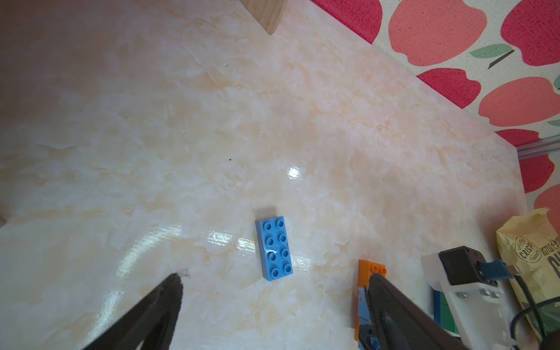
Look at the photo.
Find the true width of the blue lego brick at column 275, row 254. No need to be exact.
It's about 3 cm across.
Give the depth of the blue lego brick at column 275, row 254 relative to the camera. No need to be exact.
Around 22 cm.
